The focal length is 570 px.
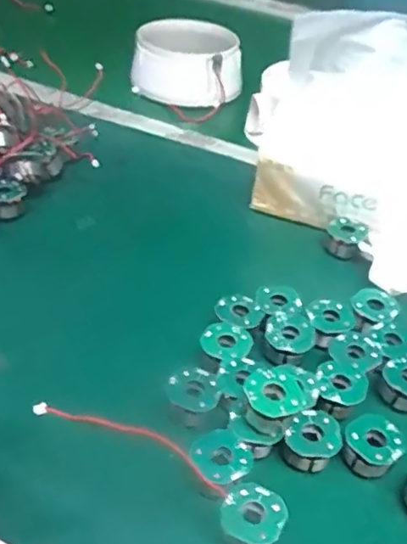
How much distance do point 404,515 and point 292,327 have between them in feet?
0.43

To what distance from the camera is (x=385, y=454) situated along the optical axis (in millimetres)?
294

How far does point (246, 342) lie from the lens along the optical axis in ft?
1.16

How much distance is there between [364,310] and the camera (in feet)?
1.27

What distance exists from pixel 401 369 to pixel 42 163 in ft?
1.10

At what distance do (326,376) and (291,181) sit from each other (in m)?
0.19

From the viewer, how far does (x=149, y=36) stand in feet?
2.29

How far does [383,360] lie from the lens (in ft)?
1.15

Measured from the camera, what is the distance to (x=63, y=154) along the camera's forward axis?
1.711ft

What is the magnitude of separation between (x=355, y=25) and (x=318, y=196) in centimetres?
11.8

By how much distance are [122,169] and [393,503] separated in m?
0.36

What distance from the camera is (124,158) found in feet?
1.79

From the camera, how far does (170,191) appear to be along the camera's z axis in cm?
52.2

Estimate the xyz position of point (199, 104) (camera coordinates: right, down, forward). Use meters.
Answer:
(-0.004, -0.176, 0.655)

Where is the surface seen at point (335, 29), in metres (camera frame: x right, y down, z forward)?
(0.092, -0.164, 0.425)

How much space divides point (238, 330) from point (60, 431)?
12.5 cm

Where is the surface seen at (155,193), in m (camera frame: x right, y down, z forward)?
(-0.042, -0.065, 0.516)

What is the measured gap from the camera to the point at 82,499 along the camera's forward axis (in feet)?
0.93
